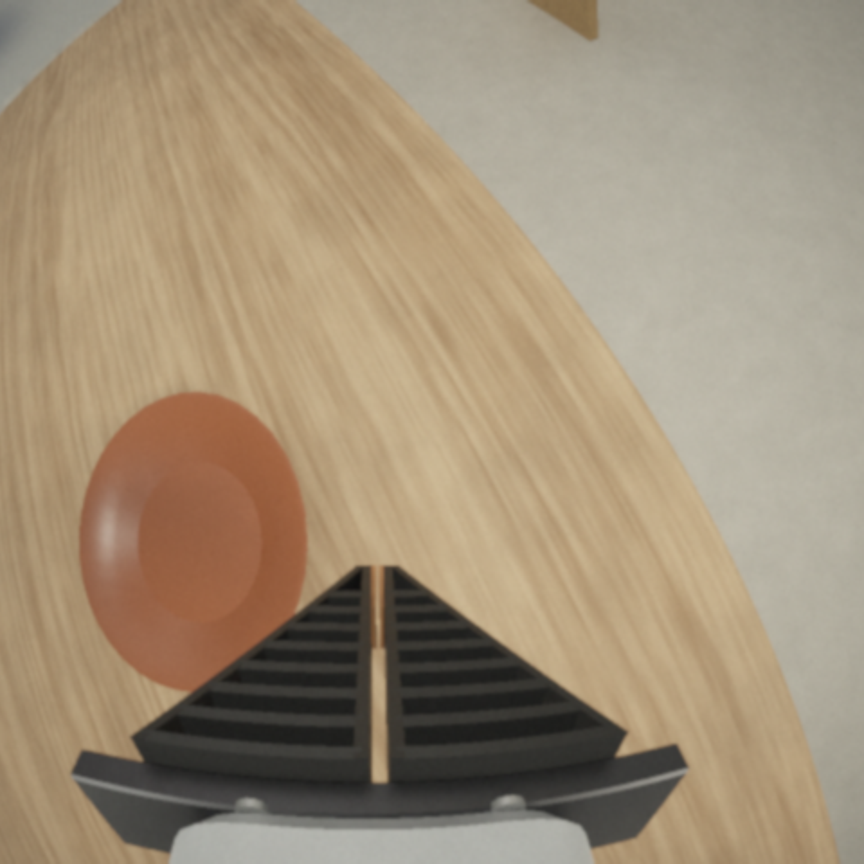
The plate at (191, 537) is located 0.15 metres from the end effector's fingertips.
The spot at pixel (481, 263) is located 0.16 metres from the end effector's fingertips.
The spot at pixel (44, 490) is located 0.28 metres from the end effector's fingertips.
